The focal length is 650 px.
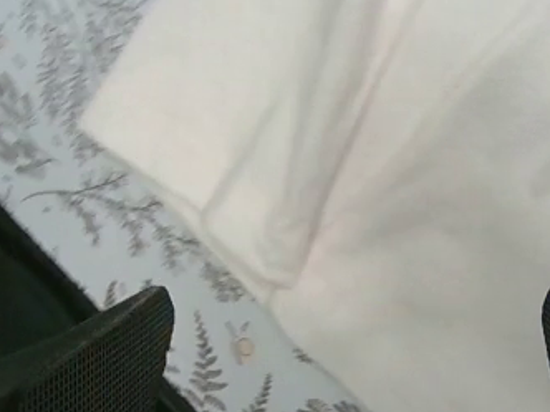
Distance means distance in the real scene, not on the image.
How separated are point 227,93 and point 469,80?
0.104m

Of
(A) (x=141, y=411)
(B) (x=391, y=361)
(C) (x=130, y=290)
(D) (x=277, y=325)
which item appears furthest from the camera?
(C) (x=130, y=290)

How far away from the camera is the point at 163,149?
30.0 centimetres

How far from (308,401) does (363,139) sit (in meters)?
0.109

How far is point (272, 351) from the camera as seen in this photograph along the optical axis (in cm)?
27.3

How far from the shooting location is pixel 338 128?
0.857 feet

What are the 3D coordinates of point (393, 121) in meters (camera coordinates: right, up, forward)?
(0.046, 0.033, 0.251)

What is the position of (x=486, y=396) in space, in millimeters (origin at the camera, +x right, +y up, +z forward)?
(78, -71, 232)

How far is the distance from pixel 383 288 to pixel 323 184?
0.159 ft

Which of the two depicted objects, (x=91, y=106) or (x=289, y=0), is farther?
(x=91, y=106)

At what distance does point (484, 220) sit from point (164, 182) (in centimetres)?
14.3

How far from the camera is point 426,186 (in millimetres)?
244

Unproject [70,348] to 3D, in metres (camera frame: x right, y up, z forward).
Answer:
(-0.033, -0.023, 0.109)

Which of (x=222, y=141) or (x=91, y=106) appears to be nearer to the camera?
(x=222, y=141)

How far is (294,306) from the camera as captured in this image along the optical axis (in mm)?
269

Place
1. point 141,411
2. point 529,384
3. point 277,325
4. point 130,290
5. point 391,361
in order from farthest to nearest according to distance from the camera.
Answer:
point 130,290
point 277,325
point 391,361
point 529,384
point 141,411

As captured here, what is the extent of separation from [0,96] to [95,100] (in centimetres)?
6.0

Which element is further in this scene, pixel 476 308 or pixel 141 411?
pixel 476 308

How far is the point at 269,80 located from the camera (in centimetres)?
27.6

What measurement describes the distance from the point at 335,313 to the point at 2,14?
0.229 m

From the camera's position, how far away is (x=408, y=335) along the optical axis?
24.6 centimetres

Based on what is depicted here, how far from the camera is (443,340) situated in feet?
0.788

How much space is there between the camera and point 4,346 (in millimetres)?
344
